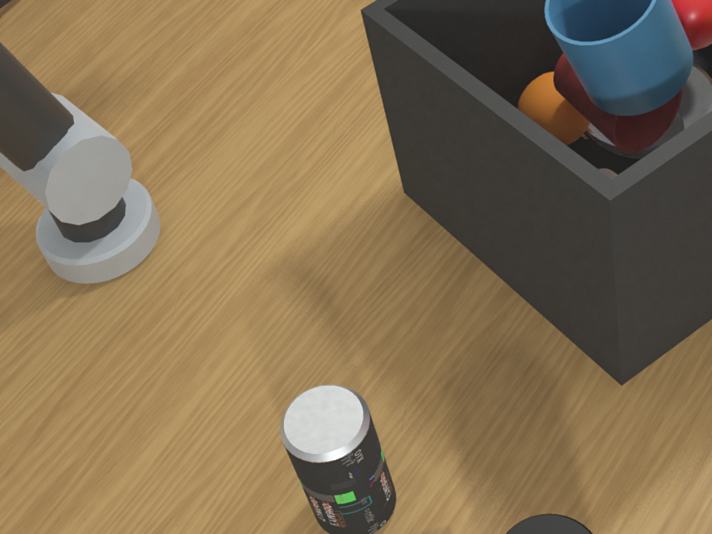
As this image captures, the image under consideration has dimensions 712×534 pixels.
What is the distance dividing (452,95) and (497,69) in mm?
193

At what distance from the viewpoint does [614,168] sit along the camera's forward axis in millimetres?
1176

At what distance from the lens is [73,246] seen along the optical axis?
3.940 ft

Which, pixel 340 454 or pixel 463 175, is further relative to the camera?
pixel 463 175

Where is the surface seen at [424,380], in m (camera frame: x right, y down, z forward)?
(0.057, 0.095, 1.068)

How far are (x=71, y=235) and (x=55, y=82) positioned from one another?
0.974 ft

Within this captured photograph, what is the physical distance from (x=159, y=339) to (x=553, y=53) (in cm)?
45.2

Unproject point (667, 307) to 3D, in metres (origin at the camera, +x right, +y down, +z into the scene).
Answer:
(0.242, 0.031, 0.996)

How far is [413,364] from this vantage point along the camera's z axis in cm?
108.1

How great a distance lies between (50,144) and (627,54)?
495mm

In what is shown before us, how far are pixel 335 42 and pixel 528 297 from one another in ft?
1.396

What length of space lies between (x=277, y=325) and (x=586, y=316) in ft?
0.929

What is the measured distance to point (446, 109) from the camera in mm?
1013

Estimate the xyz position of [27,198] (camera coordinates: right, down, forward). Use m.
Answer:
(-0.337, -0.070, 1.310)

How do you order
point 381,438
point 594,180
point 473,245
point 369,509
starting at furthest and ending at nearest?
point 473,245, point 381,438, point 369,509, point 594,180

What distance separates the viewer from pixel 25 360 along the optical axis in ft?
3.832

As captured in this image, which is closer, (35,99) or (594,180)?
(594,180)

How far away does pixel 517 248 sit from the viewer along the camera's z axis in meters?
1.051

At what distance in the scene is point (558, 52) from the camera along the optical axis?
1.203 m

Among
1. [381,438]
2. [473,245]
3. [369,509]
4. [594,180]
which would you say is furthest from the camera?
[473,245]

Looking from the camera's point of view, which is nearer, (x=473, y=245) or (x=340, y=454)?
(x=340, y=454)

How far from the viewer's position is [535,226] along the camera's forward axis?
99.5 centimetres

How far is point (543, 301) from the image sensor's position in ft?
3.504
